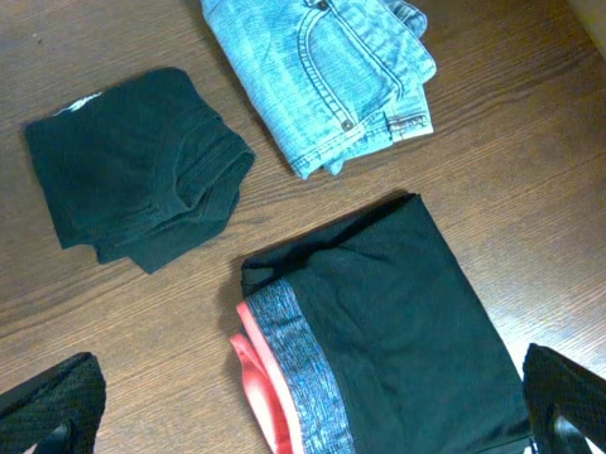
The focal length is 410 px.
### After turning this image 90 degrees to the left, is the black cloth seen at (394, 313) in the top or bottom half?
top

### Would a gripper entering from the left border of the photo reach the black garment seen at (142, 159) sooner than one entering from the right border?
yes

